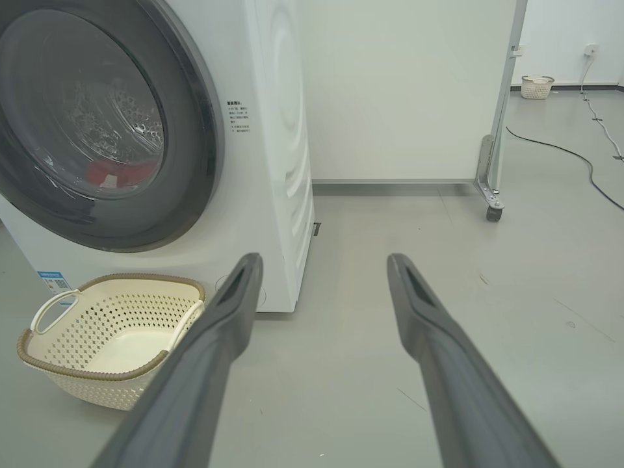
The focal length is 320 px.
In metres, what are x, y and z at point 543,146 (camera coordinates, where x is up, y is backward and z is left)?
(0.423, -1.565, -1.117)

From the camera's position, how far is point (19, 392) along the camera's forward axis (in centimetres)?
58.9

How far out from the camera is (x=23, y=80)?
526 mm

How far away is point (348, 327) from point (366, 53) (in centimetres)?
76.0

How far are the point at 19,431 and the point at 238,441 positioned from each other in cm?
39.9

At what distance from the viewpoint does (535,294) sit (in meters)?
0.740

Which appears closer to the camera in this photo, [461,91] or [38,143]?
[38,143]

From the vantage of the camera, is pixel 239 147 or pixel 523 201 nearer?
pixel 239 147

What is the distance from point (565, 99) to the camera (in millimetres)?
2311

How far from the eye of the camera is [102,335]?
0.658 meters

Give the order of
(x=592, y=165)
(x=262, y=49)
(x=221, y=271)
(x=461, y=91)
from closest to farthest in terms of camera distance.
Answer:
1. (x=262, y=49)
2. (x=221, y=271)
3. (x=461, y=91)
4. (x=592, y=165)

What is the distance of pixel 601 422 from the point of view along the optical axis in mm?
479

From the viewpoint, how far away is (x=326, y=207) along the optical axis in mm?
1175

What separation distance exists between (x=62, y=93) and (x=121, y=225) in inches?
9.55

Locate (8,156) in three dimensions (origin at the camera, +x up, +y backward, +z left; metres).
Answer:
(0.134, -0.544, 0.520)

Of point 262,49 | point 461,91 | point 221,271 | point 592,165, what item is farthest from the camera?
point 592,165

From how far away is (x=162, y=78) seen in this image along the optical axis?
452mm

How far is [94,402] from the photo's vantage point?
0.547m

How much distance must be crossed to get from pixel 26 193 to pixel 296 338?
0.566 meters

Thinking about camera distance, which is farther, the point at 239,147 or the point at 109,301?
the point at 109,301

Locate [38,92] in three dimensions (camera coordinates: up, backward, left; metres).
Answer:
(0.239, -0.546, 0.463)

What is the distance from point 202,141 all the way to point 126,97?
0.191 meters

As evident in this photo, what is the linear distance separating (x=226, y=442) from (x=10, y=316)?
70.4cm
